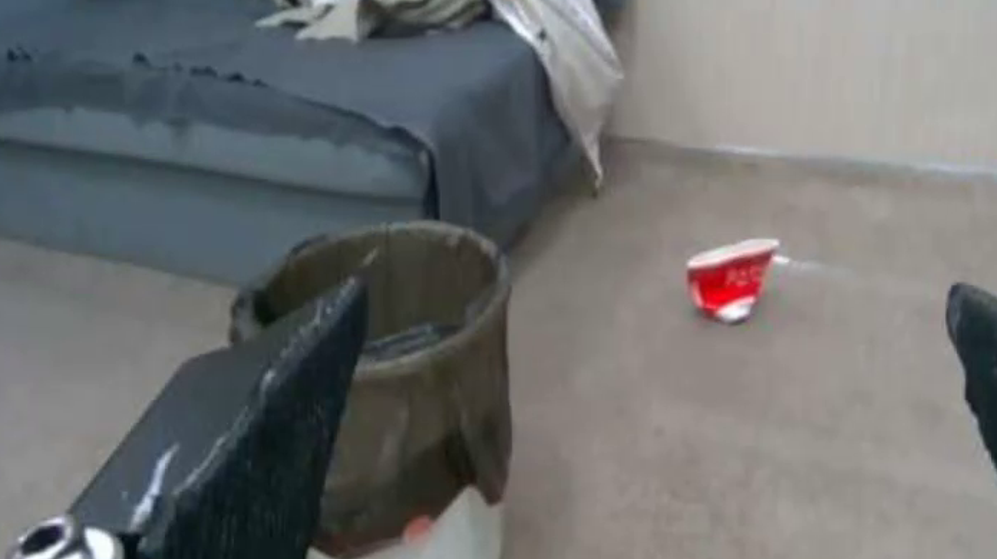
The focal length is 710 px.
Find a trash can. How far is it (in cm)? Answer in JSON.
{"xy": [408, 538], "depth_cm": 61.5}
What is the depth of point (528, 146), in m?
1.234
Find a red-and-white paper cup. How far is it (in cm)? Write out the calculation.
Pixel: (729, 273)
Edges: (692, 258), (762, 286)
Apparent span = sqrt((762 - 692)^2 + (286 - 258)^2) = 75 px
True span: about 12.1 cm
Depth = focal length * true span / apparent span = 710 * 12.1 / 75 = 114.5 cm
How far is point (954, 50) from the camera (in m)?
1.421
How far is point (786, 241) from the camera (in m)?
1.288
